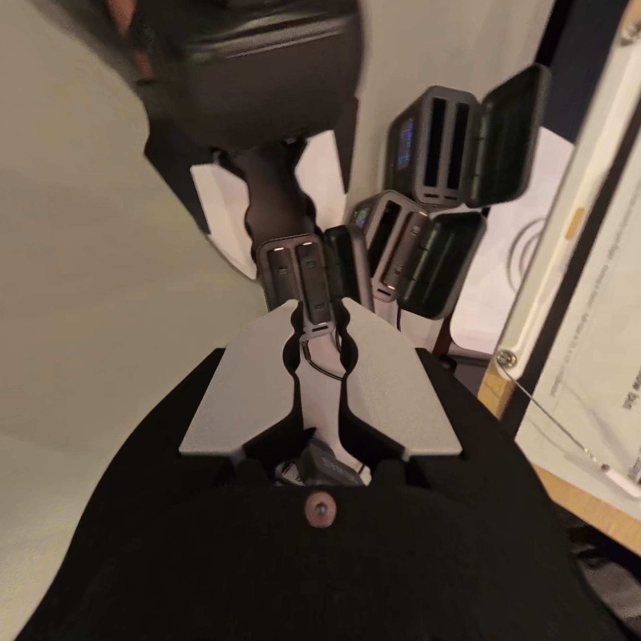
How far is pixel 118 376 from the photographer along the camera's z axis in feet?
0.725

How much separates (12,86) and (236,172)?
15.6 centimetres

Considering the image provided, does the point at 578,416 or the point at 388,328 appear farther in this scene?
the point at 578,416

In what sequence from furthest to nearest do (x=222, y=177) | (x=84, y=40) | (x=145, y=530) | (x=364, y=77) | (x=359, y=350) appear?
1. (x=364, y=77)
2. (x=84, y=40)
3. (x=222, y=177)
4. (x=359, y=350)
5. (x=145, y=530)

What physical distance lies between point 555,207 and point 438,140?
89mm

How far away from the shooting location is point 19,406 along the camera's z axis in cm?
20.8

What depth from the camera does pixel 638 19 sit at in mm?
143

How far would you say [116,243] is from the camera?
19.9 centimetres

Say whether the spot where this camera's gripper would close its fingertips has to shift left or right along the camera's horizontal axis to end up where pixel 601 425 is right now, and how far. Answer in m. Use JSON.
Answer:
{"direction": "right", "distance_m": 0.163}

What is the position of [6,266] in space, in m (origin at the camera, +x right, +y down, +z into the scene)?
(-0.218, -0.038, 0.186)

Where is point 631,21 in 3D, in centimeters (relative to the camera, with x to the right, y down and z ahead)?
(18.4, -17.7, 15.9)

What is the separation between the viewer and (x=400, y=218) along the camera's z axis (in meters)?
0.197

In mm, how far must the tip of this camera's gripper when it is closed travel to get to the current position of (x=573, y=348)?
159

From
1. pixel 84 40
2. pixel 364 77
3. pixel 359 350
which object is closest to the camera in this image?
pixel 359 350

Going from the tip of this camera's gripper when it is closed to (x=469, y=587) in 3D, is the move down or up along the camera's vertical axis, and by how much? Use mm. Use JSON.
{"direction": "down", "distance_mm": 49}

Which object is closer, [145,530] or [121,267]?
[145,530]

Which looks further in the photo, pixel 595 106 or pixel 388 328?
pixel 595 106

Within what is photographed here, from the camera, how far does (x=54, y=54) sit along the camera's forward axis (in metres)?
0.168

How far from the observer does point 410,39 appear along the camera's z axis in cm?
21.5

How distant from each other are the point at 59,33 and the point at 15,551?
397 millimetres

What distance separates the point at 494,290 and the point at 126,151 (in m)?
0.349

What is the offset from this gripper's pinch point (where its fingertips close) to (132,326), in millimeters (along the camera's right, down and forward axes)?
(-150, 13, 71)

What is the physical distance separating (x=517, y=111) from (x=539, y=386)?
0.180m

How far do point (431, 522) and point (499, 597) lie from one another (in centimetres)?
1.2

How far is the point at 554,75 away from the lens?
0.820ft

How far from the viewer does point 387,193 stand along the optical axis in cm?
19.4

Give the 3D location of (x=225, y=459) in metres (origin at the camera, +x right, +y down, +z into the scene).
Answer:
(-0.022, 0.032, 0.062)
